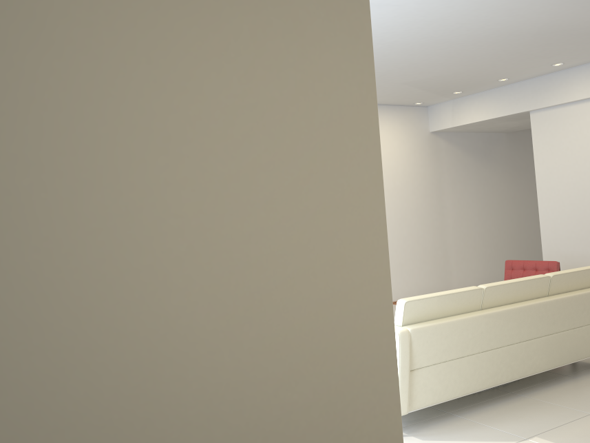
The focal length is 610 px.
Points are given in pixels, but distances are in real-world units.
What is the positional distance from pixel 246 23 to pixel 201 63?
0.69ft

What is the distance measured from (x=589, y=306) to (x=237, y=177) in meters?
4.35

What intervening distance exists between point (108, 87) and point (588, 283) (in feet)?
15.8

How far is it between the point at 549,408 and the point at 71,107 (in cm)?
421

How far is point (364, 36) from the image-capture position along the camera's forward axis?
2080 mm

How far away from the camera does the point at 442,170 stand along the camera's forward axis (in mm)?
10152

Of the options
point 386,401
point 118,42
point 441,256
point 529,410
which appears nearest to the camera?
point 118,42

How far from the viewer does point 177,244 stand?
173cm

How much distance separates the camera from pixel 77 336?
5.20ft

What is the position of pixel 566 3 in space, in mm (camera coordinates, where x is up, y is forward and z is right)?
(1867, 5088, 2337)

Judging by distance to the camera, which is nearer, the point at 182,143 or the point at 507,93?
the point at 182,143

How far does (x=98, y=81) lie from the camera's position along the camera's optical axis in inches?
63.8

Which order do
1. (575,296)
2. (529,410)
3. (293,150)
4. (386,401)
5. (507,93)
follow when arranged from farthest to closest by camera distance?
(507,93) → (575,296) → (529,410) → (386,401) → (293,150)

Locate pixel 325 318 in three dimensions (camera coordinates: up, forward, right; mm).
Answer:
(-309, 1969, 99)

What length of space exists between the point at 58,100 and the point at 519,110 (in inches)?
313

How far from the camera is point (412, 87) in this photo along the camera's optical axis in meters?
8.35

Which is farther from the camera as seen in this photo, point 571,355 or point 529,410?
point 571,355

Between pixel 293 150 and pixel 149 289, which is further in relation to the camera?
pixel 293 150

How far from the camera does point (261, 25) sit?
73.9 inches

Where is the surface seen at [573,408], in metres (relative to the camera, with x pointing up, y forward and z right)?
(-1.36, 4.52, 2.04)

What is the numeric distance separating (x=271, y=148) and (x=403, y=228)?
8019 mm

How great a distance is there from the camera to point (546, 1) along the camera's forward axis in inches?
197

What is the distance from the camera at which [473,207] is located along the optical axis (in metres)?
10.5
